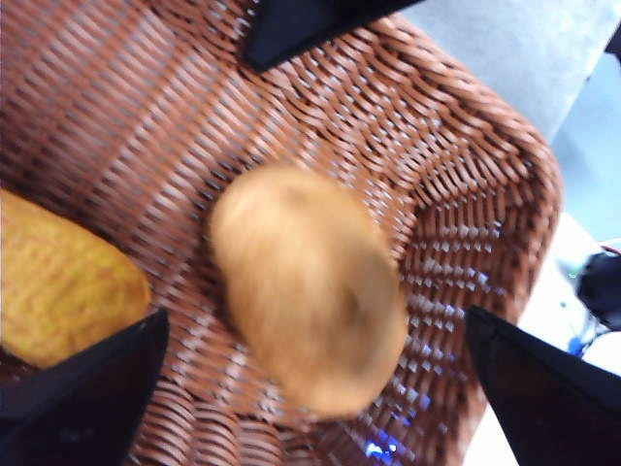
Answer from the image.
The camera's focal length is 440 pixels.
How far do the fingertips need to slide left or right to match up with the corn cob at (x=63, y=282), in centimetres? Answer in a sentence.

Compared with the fingertips, the corn cob at (x=63, y=282) sits off to the side by 9.4 cm left.

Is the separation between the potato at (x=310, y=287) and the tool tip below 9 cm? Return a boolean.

True

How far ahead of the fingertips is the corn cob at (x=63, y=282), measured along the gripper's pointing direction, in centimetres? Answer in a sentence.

Measured along the approach axis, the fingertips are short of the corn cob at (x=63, y=282) by 3.2 cm.

